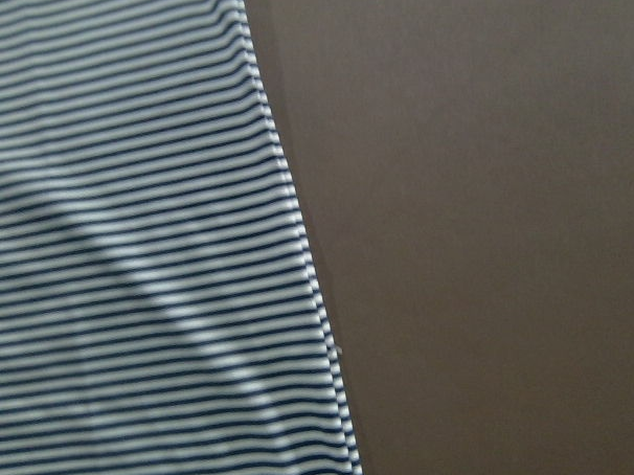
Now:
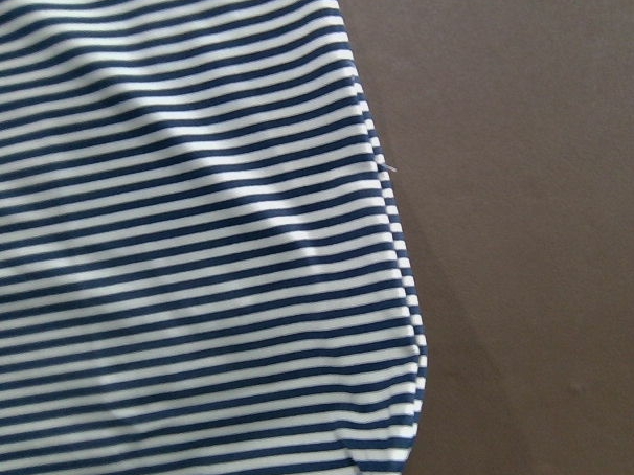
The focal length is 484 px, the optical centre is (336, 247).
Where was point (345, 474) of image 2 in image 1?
out of view
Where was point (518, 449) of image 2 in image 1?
out of view
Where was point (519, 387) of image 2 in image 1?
out of view
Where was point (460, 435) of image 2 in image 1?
out of view
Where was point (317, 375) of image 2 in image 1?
out of view
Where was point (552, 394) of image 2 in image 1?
out of view
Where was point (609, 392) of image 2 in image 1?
out of view
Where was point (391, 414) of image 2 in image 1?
out of view
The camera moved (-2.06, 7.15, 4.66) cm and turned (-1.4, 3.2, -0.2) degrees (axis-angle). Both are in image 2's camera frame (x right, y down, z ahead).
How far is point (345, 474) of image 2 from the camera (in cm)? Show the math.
Same point in image 1: out of view, so can't triangulate
Estimated depth ~ 15.2 cm
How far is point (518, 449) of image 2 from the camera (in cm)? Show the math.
Same point in image 1: out of view, so can't triangulate
Estimated depth ~ 16.6 cm
